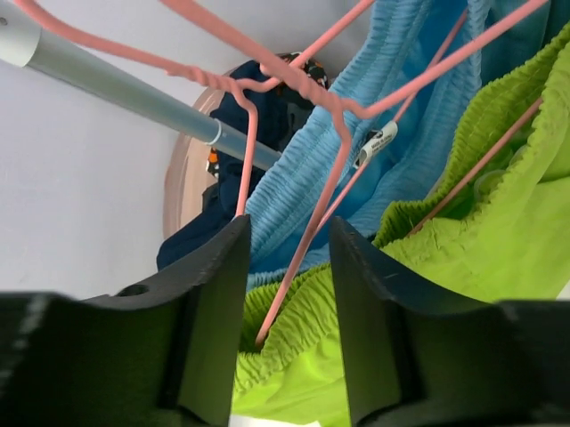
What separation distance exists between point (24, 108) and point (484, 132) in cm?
71.2

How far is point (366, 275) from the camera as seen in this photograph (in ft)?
0.30

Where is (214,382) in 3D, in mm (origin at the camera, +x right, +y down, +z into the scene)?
(-21, 48, 93)

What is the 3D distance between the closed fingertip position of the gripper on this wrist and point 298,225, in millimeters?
67

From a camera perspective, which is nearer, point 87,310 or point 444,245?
point 87,310

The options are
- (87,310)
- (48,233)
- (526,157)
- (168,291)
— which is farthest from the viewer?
(48,233)

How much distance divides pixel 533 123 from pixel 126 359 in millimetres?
190

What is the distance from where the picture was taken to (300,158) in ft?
0.68

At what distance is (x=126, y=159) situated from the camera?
0.74m

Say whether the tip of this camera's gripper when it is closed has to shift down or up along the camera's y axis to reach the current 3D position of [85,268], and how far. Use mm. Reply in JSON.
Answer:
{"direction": "down", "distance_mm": 104}

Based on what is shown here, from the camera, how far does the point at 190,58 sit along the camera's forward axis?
1.821ft

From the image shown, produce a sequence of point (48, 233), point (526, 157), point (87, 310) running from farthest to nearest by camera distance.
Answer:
point (48, 233), point (526, 157), point (87, 310)

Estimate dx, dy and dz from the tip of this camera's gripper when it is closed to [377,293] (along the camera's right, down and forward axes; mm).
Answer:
(20, 3, -73)

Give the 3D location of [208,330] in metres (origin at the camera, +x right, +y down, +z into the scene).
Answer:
(-0.021, 0.031, 0.087)

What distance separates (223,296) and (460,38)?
0.20 metres

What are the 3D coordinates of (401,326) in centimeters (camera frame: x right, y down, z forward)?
(1.9, 2.1, 6.0)

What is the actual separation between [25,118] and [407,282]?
28.74 inches

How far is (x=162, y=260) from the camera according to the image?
2.021 feet

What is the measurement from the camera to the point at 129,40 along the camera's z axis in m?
0.52

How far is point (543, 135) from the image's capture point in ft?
0.53

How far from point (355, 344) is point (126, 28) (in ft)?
1.82

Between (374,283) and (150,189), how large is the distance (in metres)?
0.78

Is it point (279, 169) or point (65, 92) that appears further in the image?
point (65, 92)

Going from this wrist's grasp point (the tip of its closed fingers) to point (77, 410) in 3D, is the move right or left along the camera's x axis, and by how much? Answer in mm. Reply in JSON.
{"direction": "left", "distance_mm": 25}

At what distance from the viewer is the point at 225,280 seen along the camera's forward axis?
0.11m

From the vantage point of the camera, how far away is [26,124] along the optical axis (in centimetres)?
59.5

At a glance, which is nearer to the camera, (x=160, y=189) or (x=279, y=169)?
(x=279, y=169)
